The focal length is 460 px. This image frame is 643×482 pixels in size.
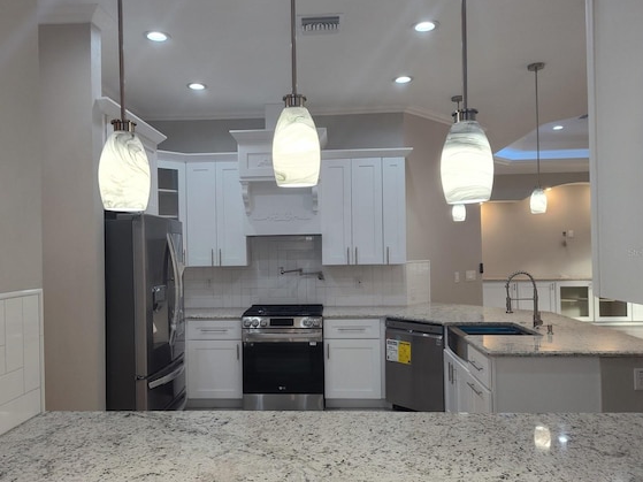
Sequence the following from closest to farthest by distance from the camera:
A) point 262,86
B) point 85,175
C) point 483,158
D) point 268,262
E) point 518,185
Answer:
point 483,158 < point 85,175 < point 262,86 < point 268,262 < point 518,185

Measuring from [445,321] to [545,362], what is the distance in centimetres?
111

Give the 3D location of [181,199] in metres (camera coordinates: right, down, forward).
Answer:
(-1.34, -0.39, 4.30)

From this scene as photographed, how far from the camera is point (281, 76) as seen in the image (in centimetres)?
364

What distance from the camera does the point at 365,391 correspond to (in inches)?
156

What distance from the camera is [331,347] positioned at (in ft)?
13.0

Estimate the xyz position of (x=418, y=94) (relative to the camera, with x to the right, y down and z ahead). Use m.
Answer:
(0.86, -1.31, 4.15)

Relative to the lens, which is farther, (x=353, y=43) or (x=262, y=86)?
(x=262, y=86)

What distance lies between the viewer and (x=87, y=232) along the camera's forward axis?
2.65 metres

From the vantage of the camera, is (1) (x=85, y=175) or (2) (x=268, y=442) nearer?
(2) (x=268, y=442)

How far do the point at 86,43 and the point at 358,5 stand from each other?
5.30 feet

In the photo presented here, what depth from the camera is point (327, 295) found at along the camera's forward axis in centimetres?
455

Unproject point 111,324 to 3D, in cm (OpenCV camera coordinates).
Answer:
(-129, 51, 272)

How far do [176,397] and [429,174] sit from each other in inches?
128

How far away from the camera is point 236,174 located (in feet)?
14.1

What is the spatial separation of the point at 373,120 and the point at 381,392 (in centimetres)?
258

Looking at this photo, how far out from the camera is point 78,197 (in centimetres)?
265

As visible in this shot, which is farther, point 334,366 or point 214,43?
point 334,366

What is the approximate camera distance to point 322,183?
4264 mm

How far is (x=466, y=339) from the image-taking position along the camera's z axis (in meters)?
2.92

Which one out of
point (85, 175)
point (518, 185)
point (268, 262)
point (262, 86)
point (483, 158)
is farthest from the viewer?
point (518, 185)

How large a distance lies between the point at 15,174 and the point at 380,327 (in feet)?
10.3

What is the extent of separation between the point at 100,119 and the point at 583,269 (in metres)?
8.02
